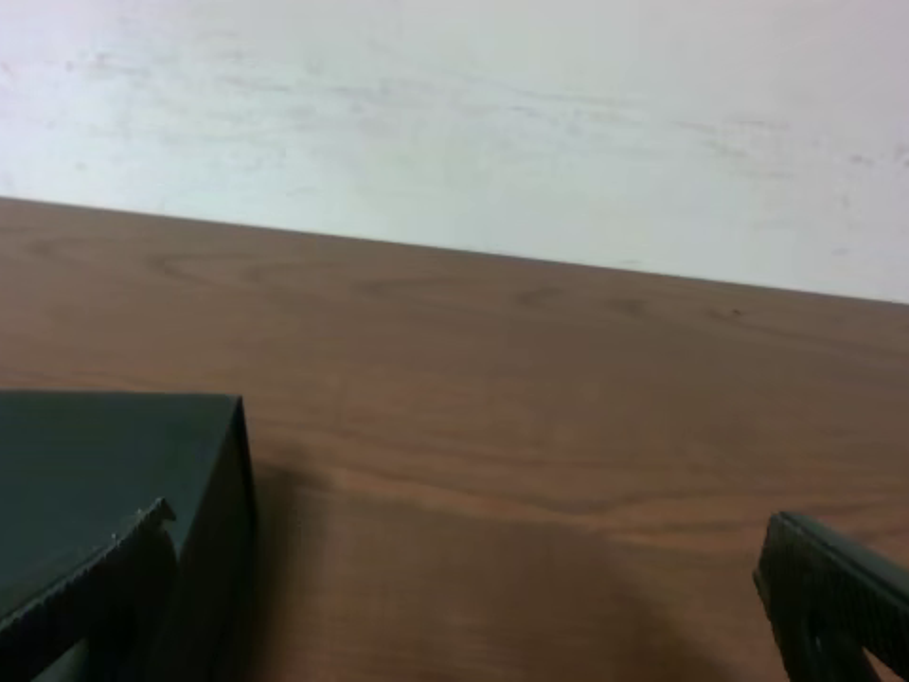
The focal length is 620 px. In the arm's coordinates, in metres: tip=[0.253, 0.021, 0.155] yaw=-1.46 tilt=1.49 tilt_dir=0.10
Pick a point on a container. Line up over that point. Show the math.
Container: at (33, 472)
Spot straight below the gripper: below the picture
Gap right in the picture ≈ -0.149 m
Gap up in the picture ≈ 0.099 m
Picture right, in the arm's axes = (cos(yaw), sin(yaw)) = (cos(-1.46), sin(-1.46)) = (0.111, -0.994)
Picture up, in the arm's axes = (-sin(yaw), cos(yaw)) = (0.994, 0.111)
Move = gap right × picture right + gap up × picture up = -0.149 × (0.111, -0.994) + 0.099 × (0.994, 0.111) = (0.082, 0.159) m
Goal = tip + move = (0.253, 0.021) + (0.082, 0.159) = (0.335, 0.180) m
Length of the move = √(0.082² + 0.159²) = 0.179 m
Lined up already (within 0.02 m)? 0.179 ≥ 0.02, so no
